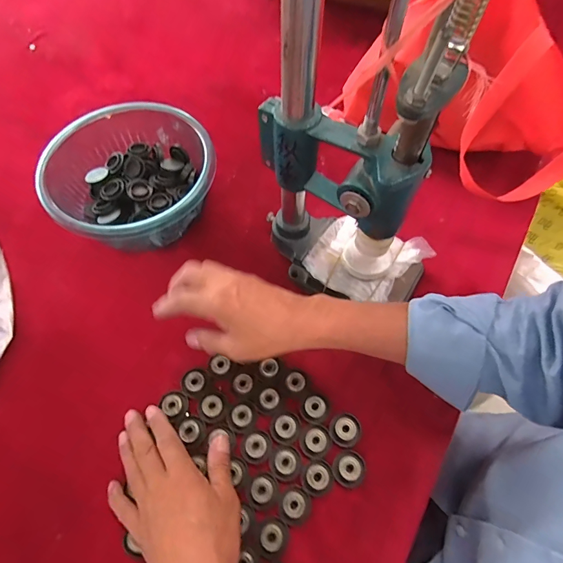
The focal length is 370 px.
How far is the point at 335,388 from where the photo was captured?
1.352ft

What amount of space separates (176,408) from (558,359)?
36.3 cm

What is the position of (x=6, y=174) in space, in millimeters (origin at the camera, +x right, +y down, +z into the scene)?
(-399, -155, 534)

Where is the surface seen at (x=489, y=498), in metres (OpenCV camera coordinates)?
(0.212, 0.222, 0.377)

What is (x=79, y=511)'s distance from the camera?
0.370 m

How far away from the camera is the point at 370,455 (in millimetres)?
385

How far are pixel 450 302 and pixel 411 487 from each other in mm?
198

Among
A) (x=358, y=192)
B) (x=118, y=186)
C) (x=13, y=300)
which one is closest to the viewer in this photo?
(x=358, y=192)

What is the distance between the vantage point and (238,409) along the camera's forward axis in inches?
15.74

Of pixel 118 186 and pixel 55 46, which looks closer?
pixel 118 186

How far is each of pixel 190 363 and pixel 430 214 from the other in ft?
1.248

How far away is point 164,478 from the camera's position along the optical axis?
33.3 centimetres

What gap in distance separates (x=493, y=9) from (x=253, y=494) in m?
0.586

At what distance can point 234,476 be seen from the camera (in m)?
0.374

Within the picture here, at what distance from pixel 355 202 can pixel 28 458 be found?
16.70 inches

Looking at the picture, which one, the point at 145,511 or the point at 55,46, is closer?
the point at 145,511

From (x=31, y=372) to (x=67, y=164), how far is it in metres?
0.271

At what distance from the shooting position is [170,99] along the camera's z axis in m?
0.662

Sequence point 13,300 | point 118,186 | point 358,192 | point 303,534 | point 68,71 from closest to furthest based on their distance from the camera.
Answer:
point 358,192
point 303,534
point 13,300
point 118,186
point 68,71

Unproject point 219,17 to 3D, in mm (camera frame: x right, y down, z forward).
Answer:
(-130, -552, 770)

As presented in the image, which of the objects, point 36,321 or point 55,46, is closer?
point 36,321

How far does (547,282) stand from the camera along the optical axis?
0.670 metres

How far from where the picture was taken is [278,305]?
33.3cm
